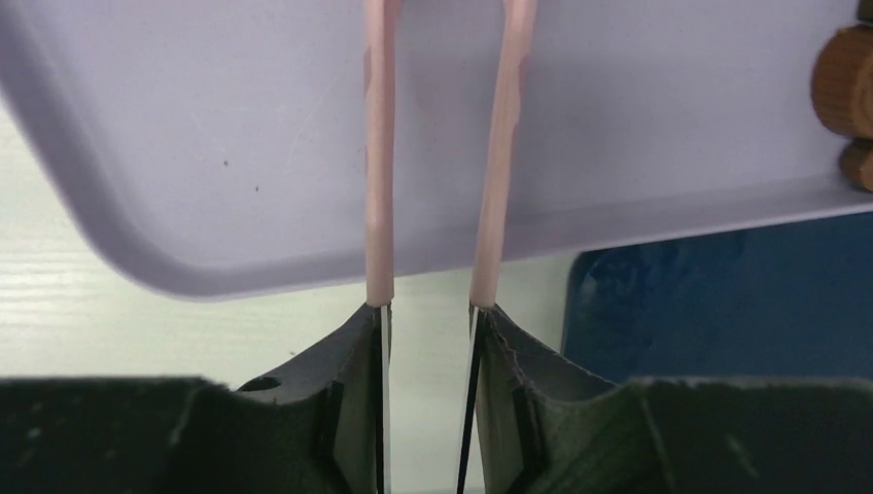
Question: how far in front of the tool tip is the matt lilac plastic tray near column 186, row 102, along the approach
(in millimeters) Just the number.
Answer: 39

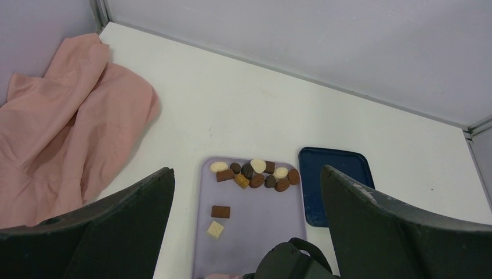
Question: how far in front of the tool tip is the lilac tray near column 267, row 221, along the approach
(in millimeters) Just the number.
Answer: 113

